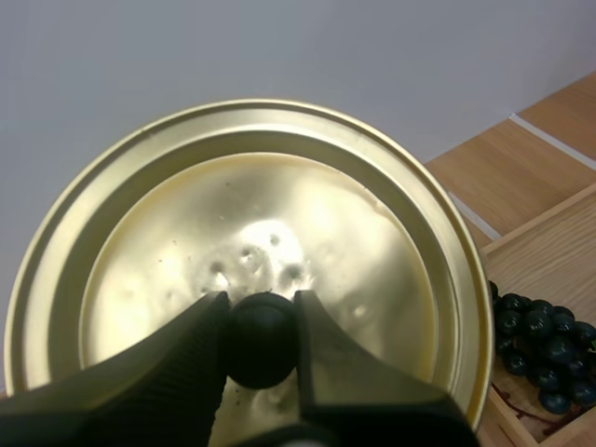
Tell me by how much the surface at (548, 213) is farther from the camera than the surface at (78, 386). Report lengths in millimeters. Tell me briefly.
Around 321 millimetres deeper.
Estimate the true distance between the surface at (501, 328) and the surface at (548, 213). Report lengths in millimeters. Tell me briefly.
Around 160 millimetres, point to point.
So which is further, the surface at (490, 35) or the surface at (351, 53)? Answer in a sentence.
I think the surface at (490, 35).
Depth to the surface at (288, 187), please. Report lengths in millimeters. Tell me briefly.
About 158 millimetres from the camera.
Looking at this photo, what's the depth of the surface at (574, 120) in millimeters? Tell me briefly.
Approximately 484 millimetres.
What's the camera depth reading for the surface at (501, 328) in millimeters? Answer in a sentence.
The camera is 302 millimetres from the surface at (501, 328).
Estimate, in the real 3D scene, the distance from the surface at (78, 386) to the surface at (574, 120). Report lengths in millimeters. Tell me briefly.
About 607 millimetres apart.
